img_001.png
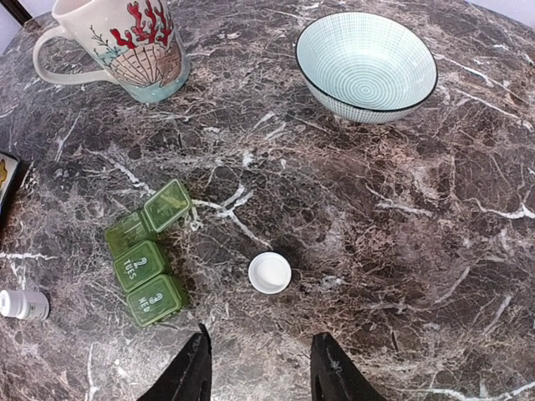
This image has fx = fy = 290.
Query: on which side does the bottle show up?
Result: left
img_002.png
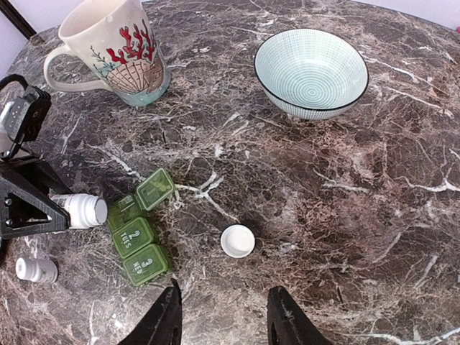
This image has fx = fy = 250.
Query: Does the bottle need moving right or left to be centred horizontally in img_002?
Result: right
